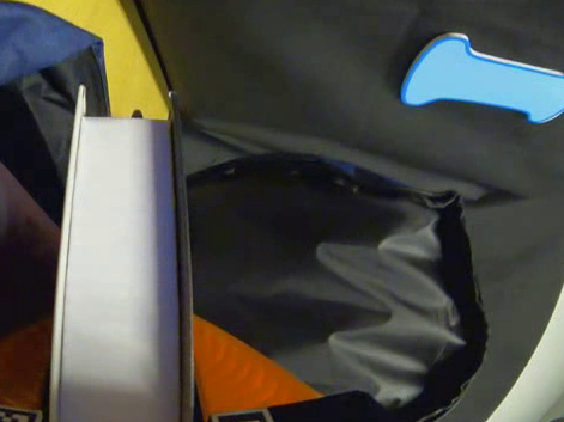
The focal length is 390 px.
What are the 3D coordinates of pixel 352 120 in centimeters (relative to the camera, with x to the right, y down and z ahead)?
(10.2, -13.3, 51.0)

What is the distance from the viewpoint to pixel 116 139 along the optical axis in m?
0.12

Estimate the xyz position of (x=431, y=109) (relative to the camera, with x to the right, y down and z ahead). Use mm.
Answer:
(206, -132, 464)

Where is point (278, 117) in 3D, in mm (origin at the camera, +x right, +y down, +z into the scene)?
(-1, -146, 528)

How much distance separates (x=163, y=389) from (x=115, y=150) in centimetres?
9.1

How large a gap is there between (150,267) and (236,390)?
50 millimetres

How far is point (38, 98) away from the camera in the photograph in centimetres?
15.8

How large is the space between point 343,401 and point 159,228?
81mm

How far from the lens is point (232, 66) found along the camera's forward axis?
0.41 m

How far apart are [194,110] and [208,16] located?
231mm

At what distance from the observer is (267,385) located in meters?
0.10

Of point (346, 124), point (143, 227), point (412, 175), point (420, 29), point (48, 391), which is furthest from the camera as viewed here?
point (412, 175)

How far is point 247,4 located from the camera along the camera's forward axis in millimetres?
302

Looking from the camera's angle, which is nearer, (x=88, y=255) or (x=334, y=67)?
(x=88, y=255)

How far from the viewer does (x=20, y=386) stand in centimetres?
7.7

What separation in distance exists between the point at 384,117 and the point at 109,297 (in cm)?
46.7

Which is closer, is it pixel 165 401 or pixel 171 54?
pixel 165 401

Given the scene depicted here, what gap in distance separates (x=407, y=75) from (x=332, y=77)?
90 millimetres

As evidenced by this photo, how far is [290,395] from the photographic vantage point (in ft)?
0.33

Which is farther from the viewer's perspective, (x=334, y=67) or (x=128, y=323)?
(x=334, y=67)

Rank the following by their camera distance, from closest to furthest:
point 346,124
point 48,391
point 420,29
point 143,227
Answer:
point 48,391 → point 143,227 → point 420,29 → point 346,124

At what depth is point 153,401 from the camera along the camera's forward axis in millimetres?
92

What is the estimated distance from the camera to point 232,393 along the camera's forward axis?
98 mm
